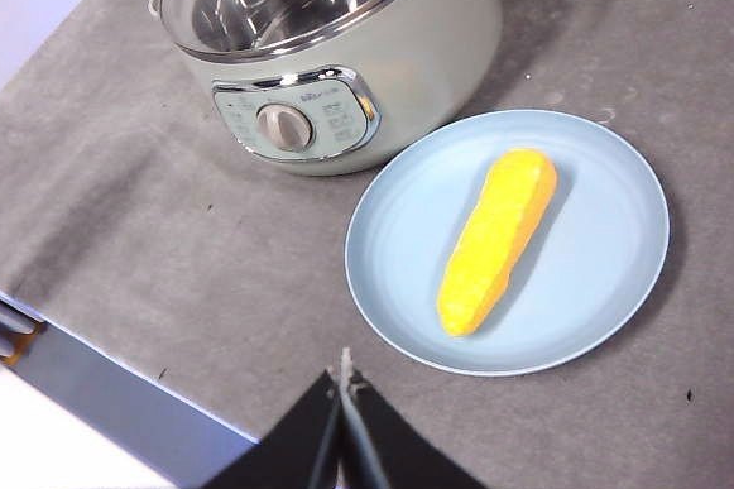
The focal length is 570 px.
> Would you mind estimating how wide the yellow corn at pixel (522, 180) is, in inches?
about 1.5 in
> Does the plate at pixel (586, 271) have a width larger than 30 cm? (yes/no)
no
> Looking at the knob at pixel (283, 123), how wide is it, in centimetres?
about 4.1 cm
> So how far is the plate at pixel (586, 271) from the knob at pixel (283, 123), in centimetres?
about 22.1 cm
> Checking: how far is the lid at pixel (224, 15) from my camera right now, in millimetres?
about 485 mm
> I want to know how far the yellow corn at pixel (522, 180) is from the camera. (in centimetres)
about 35.8 cm
